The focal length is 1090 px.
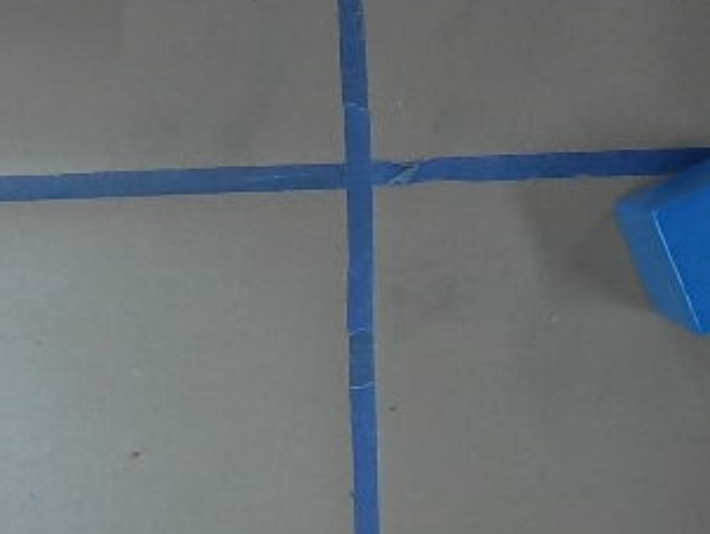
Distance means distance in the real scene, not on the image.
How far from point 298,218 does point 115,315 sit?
0.270 ft

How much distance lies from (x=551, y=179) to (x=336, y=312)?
0.323 feet

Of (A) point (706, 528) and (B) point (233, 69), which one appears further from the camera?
(A) point (706, 528)

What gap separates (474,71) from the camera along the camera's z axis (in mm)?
425

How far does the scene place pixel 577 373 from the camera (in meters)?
0.440

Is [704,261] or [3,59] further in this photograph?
[3,59]

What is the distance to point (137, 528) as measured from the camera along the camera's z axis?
1.443 feet

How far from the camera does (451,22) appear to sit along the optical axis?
1.388 ft

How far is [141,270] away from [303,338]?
7.0 cm

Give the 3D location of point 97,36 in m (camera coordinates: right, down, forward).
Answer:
(-0.098, -0.088, 0.418)

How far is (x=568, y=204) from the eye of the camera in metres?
0.433

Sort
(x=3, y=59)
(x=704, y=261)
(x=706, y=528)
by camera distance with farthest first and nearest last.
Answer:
1. (x=706, y=528)
2. (x=3, y=59)
3. (x=704, y=261)

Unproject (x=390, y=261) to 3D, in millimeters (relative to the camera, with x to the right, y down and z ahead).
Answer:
(14, -2, 432)

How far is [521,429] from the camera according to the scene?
0.442 meters

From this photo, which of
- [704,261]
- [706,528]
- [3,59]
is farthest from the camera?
[706,528]

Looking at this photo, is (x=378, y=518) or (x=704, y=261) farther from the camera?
(x=378, y=518)

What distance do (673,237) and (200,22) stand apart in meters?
0.191

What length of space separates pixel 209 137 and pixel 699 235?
0.183m

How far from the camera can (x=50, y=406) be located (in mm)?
433

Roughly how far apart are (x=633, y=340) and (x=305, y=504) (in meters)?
0.148

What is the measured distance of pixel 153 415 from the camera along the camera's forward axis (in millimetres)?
435

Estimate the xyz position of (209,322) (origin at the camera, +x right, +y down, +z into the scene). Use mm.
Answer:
(-58, 22, 432)

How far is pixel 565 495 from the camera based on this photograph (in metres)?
0.446
